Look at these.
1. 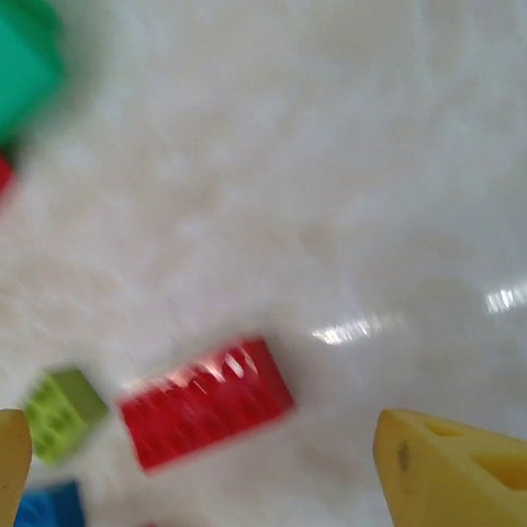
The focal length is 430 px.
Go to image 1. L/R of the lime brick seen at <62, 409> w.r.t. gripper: Left
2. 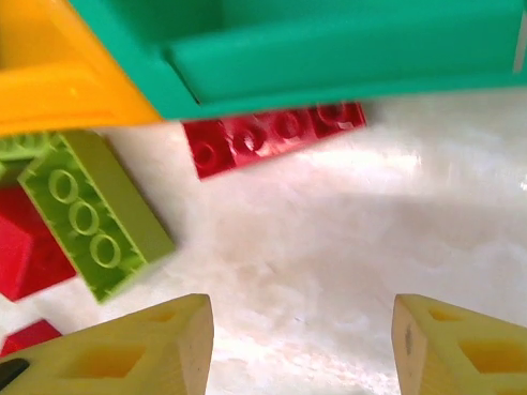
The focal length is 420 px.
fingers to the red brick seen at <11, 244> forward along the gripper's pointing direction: 68 millimeters
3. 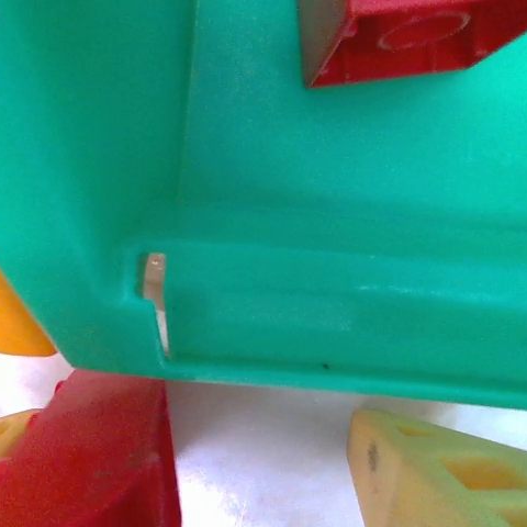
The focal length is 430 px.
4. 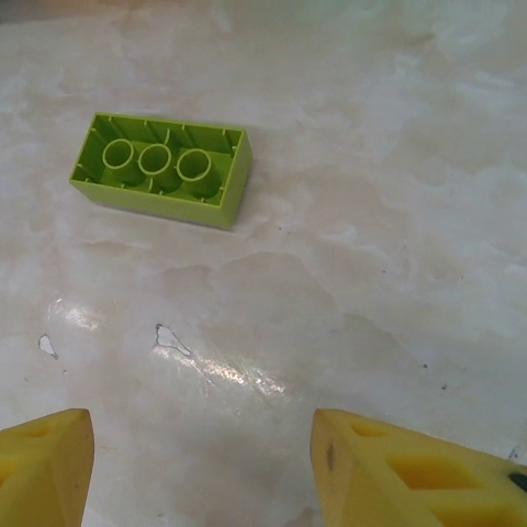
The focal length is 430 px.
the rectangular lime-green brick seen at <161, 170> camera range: 158 millimeters
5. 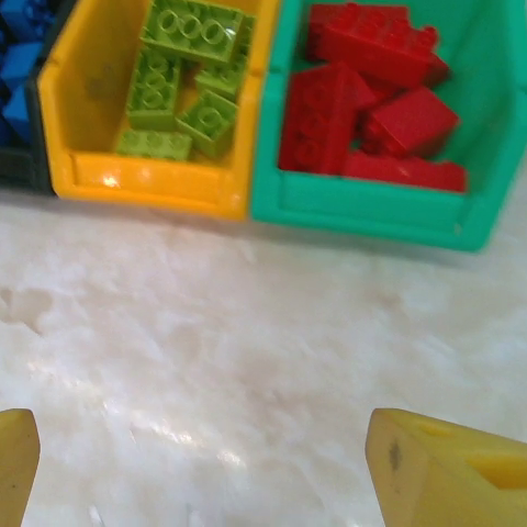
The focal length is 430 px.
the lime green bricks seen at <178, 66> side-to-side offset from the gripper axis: Left by 15 millimeters
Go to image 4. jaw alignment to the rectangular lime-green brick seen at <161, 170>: Left by 14 millimeters, up by 36 millimeters
